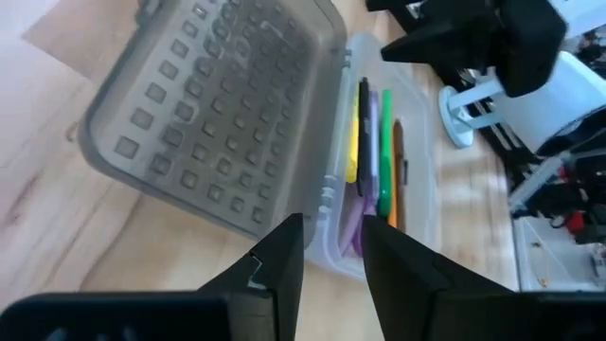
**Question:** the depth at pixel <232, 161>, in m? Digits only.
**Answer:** 0.199

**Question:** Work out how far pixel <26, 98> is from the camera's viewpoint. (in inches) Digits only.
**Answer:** 5.3

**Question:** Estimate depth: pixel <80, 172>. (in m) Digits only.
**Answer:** 0.141

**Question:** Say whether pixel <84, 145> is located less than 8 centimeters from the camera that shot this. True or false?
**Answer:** false

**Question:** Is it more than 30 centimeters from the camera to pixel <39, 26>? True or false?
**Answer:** false

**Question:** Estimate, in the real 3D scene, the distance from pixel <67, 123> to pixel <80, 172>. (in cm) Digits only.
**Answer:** 2.4

